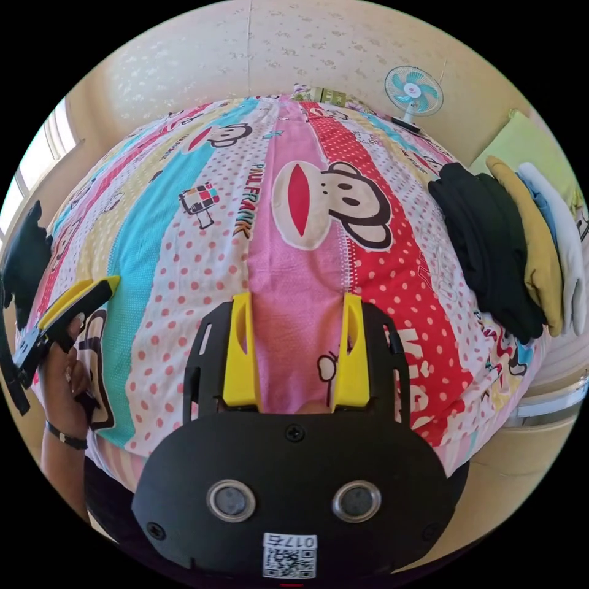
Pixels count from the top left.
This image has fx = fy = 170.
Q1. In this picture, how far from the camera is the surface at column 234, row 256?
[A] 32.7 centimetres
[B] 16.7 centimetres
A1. [B] 16.7 centimetres

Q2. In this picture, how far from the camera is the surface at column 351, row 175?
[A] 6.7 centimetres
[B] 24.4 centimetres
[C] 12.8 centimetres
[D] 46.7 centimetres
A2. [B] 24.4 centimetres

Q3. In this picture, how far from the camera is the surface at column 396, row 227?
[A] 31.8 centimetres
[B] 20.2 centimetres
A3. [B] 20.2 centimetres

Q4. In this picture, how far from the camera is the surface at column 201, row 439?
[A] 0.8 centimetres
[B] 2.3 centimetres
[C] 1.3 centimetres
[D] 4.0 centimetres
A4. [D] 4.0 centimetres

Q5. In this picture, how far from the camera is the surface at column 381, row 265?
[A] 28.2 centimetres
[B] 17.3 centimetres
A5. [B] 17.3 centimetres

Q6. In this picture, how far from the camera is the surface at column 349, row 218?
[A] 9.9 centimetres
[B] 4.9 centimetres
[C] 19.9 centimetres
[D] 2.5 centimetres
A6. [C] 19.9 centimetres

